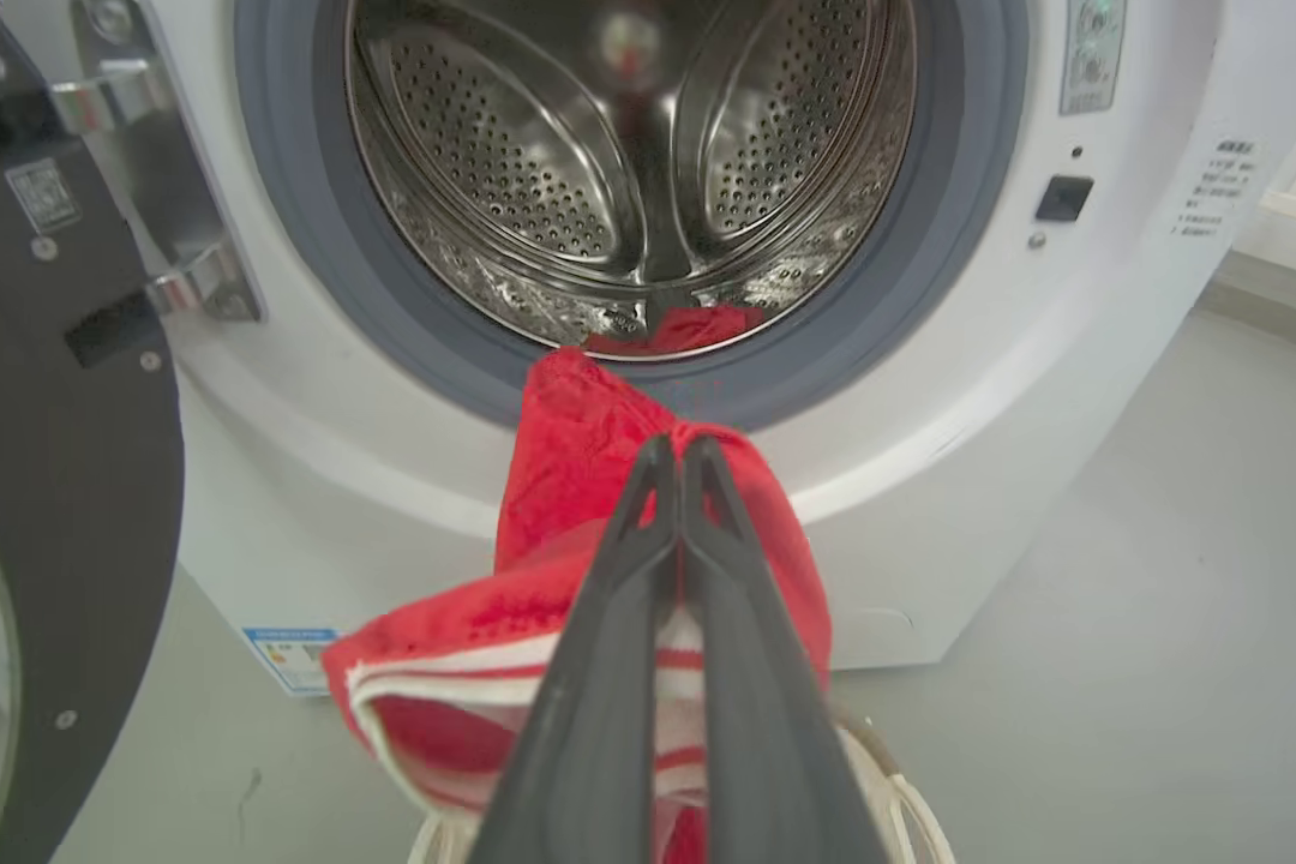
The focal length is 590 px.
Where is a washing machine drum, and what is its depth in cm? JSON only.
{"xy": [671, 184], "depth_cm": 64.1}
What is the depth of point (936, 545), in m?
0.441
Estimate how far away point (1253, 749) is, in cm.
55.6
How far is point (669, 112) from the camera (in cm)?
59.6
